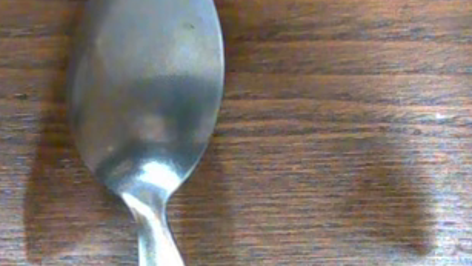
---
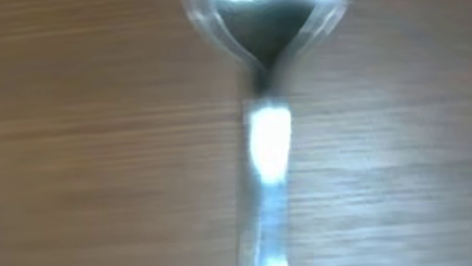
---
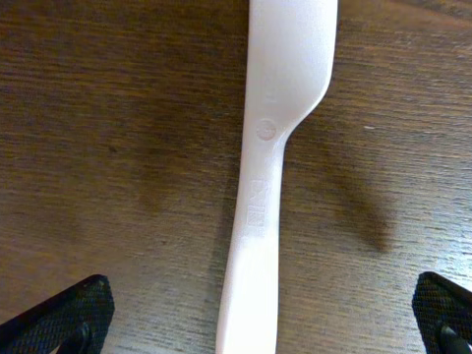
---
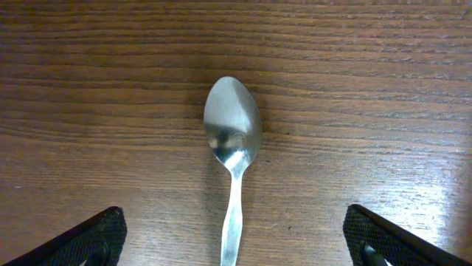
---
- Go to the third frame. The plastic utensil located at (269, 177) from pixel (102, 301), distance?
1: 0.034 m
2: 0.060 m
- 2
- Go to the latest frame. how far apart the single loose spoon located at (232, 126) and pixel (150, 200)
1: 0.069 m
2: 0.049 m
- 1
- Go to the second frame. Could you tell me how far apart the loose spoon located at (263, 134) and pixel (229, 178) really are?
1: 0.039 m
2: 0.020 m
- 2
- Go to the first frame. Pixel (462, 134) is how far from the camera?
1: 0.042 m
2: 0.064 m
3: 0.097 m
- 3
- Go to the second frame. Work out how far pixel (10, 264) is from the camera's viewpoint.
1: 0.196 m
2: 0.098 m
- 1
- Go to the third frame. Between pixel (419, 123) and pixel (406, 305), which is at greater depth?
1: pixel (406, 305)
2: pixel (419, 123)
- 1
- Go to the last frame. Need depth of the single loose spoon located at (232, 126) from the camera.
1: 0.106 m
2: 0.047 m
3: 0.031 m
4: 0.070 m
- 1
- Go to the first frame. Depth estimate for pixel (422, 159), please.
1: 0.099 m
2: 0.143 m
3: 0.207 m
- 1
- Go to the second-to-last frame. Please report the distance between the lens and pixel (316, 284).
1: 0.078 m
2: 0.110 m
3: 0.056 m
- 2
